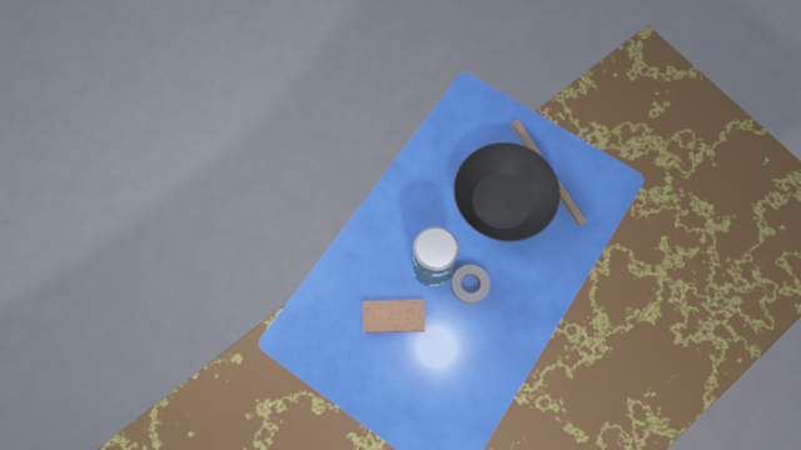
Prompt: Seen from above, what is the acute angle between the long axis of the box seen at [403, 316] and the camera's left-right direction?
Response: 2°

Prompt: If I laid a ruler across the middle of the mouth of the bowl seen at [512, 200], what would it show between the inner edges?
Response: 16.8 cm

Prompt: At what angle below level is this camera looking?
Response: 72°

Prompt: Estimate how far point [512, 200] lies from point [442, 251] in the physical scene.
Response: 21.1 cm

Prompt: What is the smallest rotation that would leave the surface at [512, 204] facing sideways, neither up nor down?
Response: 90°

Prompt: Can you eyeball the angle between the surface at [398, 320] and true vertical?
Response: 90°

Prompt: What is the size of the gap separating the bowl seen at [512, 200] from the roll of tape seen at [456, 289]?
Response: 5.1 cm

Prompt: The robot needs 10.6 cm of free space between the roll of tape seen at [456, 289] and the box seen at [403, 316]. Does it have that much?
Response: no

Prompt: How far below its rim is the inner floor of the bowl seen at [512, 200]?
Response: 4.6 cm

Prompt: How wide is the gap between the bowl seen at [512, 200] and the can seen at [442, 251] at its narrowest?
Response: 4.6 cm

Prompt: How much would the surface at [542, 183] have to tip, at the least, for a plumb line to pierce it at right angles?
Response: 53°

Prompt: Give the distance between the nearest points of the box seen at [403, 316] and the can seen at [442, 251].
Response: 2.4 cm

